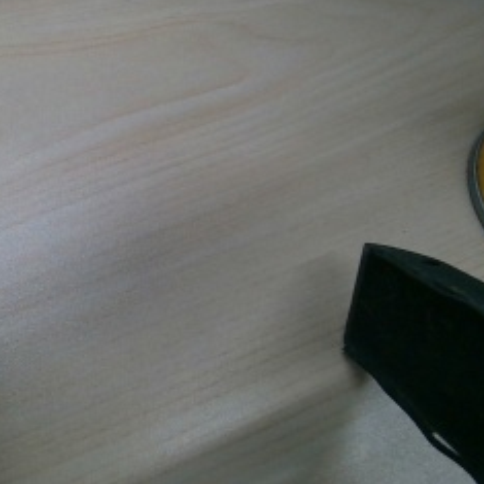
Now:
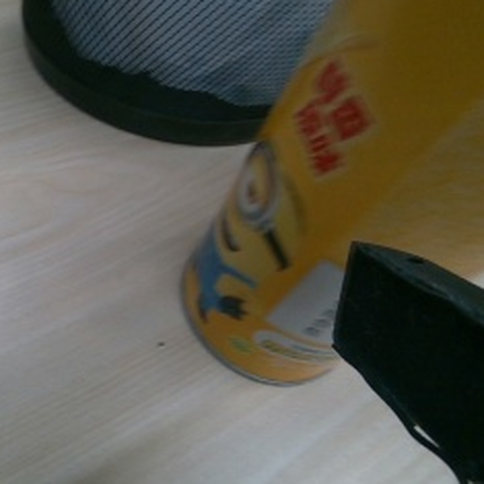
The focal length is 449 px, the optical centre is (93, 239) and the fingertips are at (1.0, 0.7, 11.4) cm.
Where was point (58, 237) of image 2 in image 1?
[265, 100]
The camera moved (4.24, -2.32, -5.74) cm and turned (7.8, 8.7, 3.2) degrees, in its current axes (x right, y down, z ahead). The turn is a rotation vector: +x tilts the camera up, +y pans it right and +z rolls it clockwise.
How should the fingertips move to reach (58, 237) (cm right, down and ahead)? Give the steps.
In image 1: (265, 100)
Lens distortion: small
Corrected for the turn = (265, 100) rotated by (-7.8, -8.7, -3.2) degrees = (181, 162)
Disparity in x = 181 - 58 = 123 px
Pixels from centre = 181 - 93 = 88 px
Depth = (focal length × move right - pixels from centre × move ahead) / disparity = (449 × 4.24 - 88 × (-5.74)) / 123 = (1903.76 - (-505.12)) / 123 = 2408.88 / 123 = 19.6 cm
Right of the camera = (x - centre x) × depth / focal length = (58 - 93) × 19.6 / 449 = -1.5 cm
Down from the camera = (y - centre y) × depth / focal length = (237 - 239) × 19.6 / 449 = -0.1 cm
From the fingertips = (right, down, depth) - fingertips = (-1.5, -0.1, 19.6) - (1.0, 0.7, 11.4) = (-2.5, -0.8, 8.2) cm
Between the fingers? no
